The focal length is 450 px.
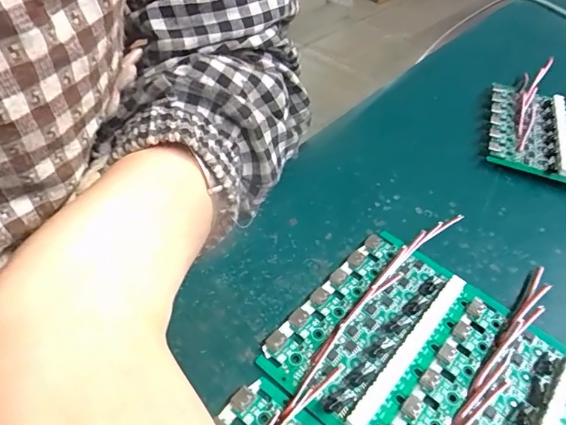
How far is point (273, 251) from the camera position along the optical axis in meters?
0.248

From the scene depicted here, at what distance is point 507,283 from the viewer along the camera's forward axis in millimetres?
238

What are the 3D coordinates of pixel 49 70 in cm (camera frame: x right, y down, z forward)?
(-8.1, -5.0, 16.4)

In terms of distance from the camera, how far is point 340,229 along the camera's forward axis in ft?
0.857

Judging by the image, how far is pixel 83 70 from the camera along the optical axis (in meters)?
0.176

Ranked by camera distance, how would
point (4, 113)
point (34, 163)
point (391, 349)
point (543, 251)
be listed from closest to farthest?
point (4, 113) < point (34, 163) < point (391, 349) < point (543, 251)

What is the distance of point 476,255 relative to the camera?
25.0cm

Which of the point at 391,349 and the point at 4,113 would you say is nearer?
the point at 4,113

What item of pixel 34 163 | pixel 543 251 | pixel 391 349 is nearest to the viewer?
pixel 34 163

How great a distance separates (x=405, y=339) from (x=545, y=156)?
181 mm

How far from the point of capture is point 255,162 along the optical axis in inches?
9.46

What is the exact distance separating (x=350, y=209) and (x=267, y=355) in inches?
4.16

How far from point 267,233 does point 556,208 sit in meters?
0.185

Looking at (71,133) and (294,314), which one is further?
(294,314)

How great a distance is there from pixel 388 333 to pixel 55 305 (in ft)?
0.467

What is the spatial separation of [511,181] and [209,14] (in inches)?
8.50

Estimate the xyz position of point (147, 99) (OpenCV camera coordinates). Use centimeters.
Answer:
(-6.4, -5.4, 22.1)

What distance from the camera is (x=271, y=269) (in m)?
0.238

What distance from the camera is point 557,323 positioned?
0.222 meters

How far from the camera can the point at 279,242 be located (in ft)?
0.826

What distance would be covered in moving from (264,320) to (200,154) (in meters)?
0.085

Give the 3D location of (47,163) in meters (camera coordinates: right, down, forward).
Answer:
(-0.093, -0.020, 0.187)

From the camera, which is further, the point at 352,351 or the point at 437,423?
the point at 352,351
